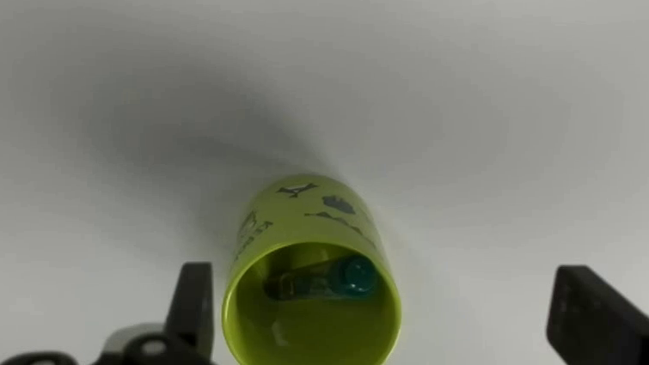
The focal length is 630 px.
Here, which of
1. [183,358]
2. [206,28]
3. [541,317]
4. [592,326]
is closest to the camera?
[183,358]

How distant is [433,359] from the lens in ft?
1.38

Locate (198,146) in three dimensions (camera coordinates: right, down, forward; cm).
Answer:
(-7.4, -2.1, 36.3)

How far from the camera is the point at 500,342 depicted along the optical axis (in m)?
0.42

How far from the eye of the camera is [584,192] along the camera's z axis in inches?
15.16

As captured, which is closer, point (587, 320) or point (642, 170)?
point (587, 320)

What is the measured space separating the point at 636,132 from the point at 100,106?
0.30 metres

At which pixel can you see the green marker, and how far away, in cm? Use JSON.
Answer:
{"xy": [316, 281], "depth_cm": 30.0}

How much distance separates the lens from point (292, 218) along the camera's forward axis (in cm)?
30.6

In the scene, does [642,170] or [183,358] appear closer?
[183,358]

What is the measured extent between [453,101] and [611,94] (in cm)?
8.6

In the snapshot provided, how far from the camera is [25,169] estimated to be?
362 millimetres

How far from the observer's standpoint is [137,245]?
1.253ft

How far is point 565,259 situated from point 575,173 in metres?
0.06

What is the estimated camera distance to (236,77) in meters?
0.35

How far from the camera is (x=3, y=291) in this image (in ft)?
1.27

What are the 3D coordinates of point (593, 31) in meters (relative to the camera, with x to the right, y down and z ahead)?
(0.142, -0.080, 0.354)

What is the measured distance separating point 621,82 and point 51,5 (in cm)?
31.3
